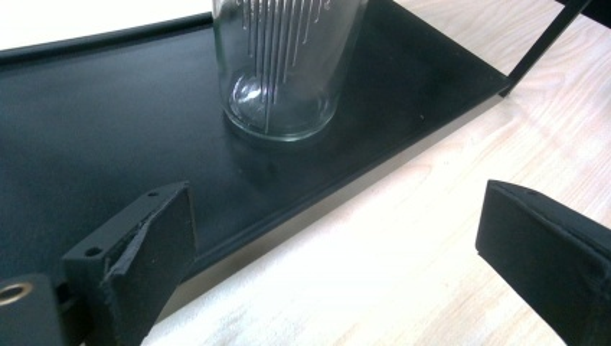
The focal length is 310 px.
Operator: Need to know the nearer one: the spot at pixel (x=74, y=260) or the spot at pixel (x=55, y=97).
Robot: the spot at pixel (x=74, y=260)
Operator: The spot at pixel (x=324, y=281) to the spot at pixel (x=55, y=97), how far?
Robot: 203 mm
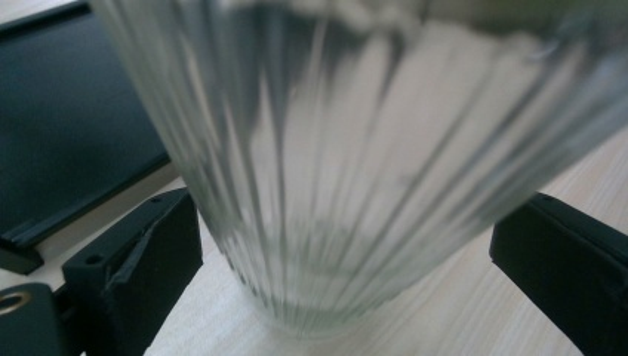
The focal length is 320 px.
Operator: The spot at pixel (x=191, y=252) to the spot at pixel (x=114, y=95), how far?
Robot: 210 mm
